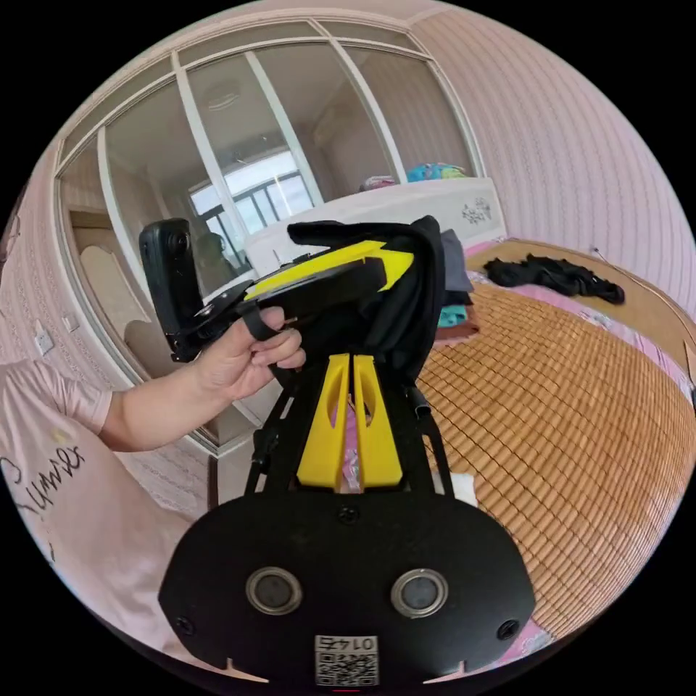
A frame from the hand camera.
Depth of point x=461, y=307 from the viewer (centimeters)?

Roughly 50.7 cm.

